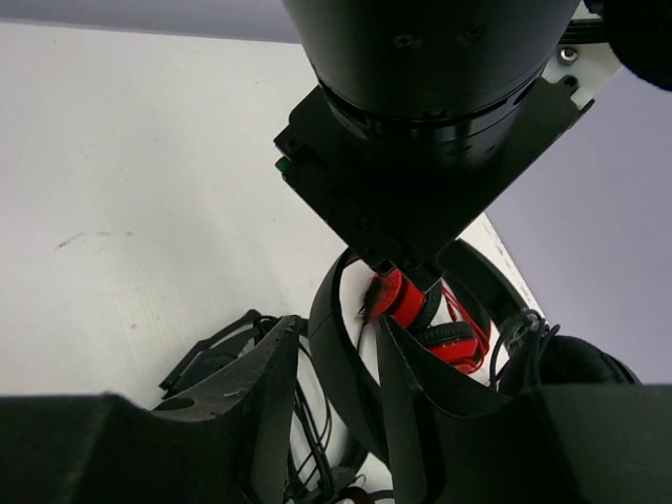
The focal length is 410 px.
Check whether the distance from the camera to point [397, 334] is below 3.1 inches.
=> No.
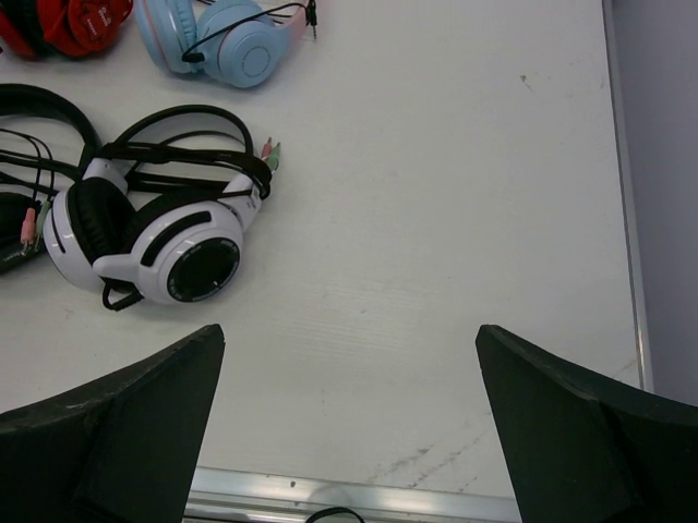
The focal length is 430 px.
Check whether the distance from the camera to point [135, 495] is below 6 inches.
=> Yes.
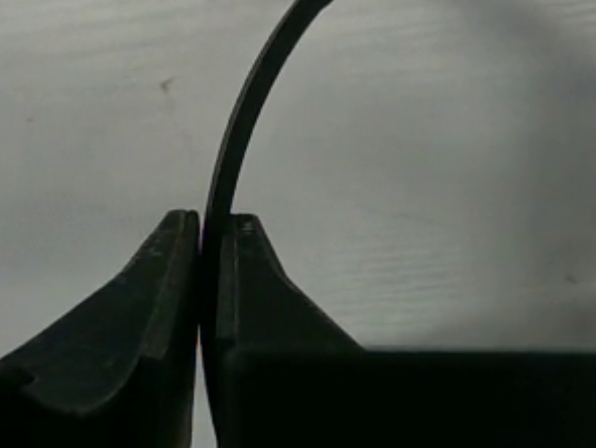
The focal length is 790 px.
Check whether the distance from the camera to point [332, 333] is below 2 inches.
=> No.
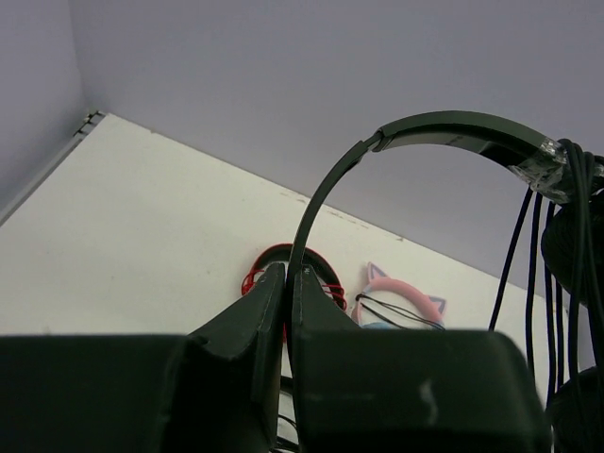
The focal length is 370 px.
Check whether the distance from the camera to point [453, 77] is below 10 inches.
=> No.
